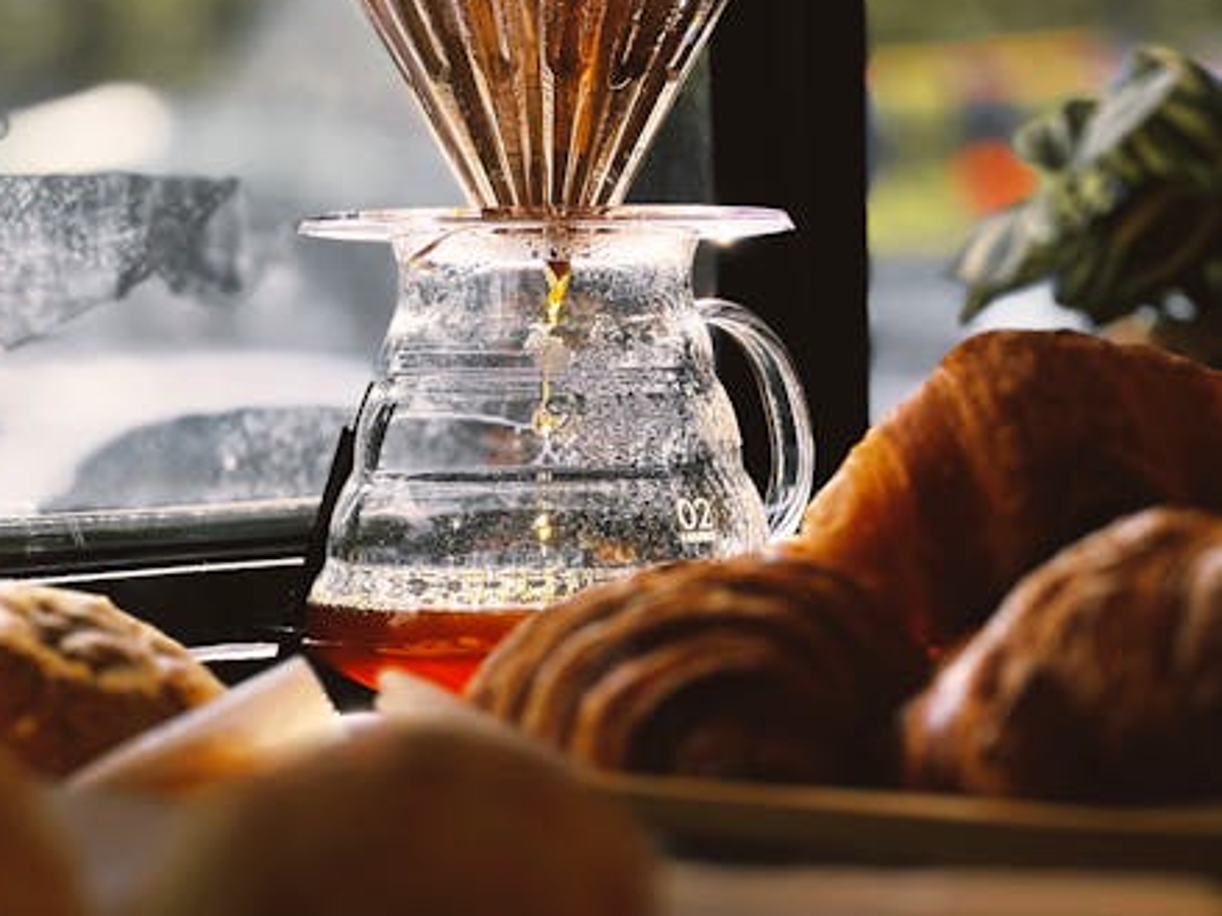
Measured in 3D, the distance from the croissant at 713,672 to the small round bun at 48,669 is 15.7 cm.
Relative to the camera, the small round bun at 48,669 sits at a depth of 80.4 cm.
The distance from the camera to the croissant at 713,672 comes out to 73.9 cm.
